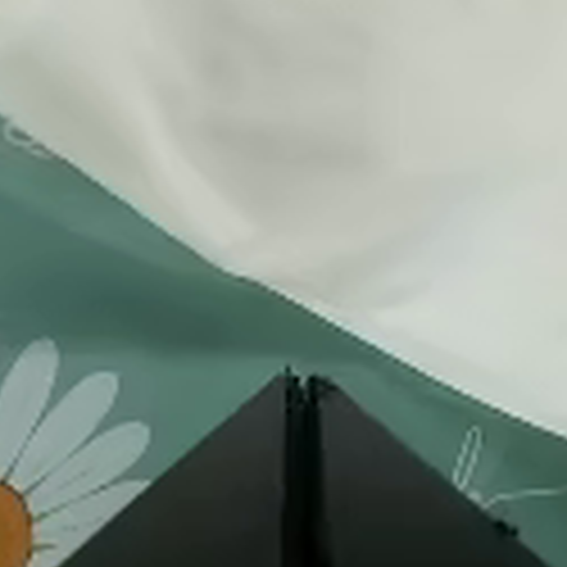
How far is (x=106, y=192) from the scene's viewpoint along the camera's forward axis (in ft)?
1.058

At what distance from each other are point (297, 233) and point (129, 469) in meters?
0.089

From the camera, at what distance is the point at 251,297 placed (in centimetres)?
34.8

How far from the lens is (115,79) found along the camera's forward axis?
31.6cm

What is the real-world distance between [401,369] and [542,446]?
0.074 metres

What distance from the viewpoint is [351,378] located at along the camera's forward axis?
368 millimetres

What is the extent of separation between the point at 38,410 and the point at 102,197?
6.4cm

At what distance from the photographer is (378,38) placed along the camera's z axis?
35.4 cm

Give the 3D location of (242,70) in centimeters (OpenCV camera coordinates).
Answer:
(-1.3, -6.6, 33.4)

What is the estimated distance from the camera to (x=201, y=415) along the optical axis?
340 mm

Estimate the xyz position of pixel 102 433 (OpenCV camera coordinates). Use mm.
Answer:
(-53, 44, 323)

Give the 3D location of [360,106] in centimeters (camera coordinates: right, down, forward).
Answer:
(2.5, -5.7, 35.1)

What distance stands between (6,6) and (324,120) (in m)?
0.103

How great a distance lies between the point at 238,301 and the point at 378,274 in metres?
0.048

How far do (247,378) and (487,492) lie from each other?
0.112 meters

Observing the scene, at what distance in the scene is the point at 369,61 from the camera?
0.352 metres

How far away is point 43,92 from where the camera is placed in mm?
309

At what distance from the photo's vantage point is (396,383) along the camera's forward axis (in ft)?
1.242
